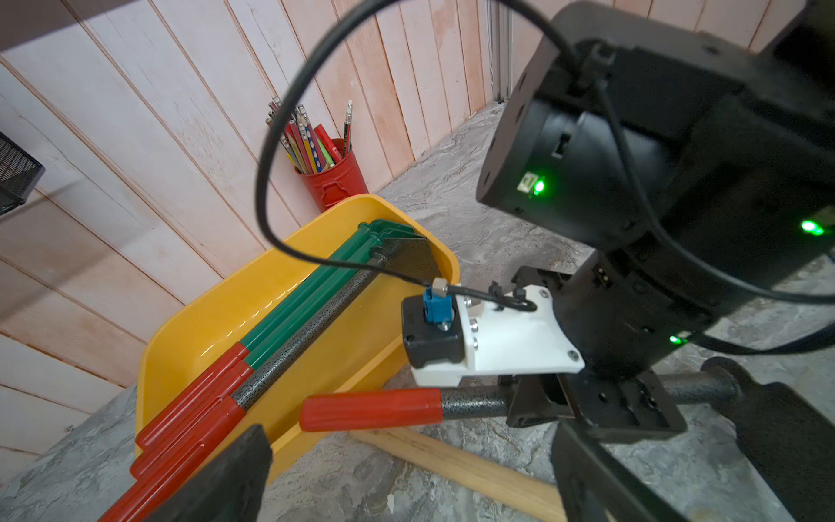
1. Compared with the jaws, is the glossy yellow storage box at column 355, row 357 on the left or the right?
To bring the tool in line with the glossy yellow storage box, nudge it left.
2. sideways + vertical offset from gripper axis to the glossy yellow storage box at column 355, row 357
The alignment correction needed for the glossy yellow storage box at column 355, row 357 in gripper coordinates is 6.6 cm to the left and 16.1 cm down.
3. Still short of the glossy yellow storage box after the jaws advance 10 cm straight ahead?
yes
